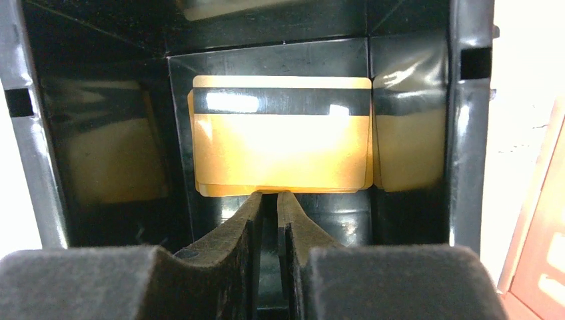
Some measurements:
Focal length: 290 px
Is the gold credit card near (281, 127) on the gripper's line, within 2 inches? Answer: Yes
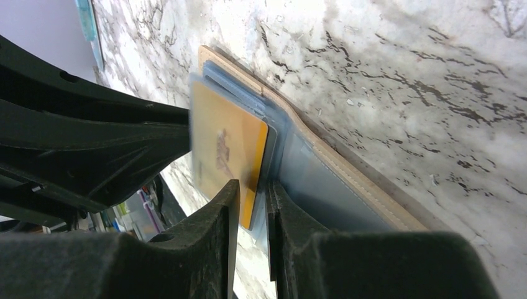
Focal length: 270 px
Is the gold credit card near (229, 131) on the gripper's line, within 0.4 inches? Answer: No
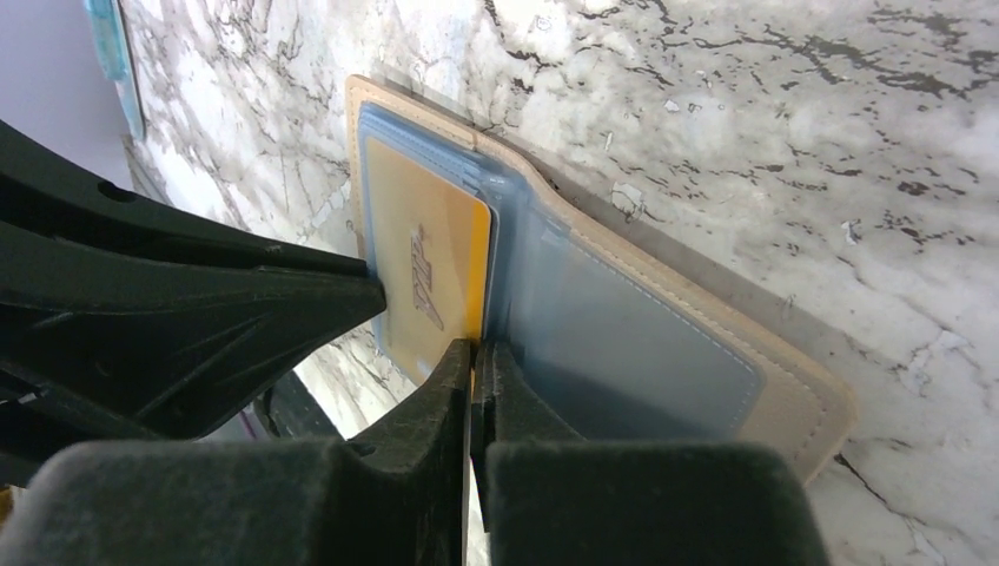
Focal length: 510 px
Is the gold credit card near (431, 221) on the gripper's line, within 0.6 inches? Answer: No
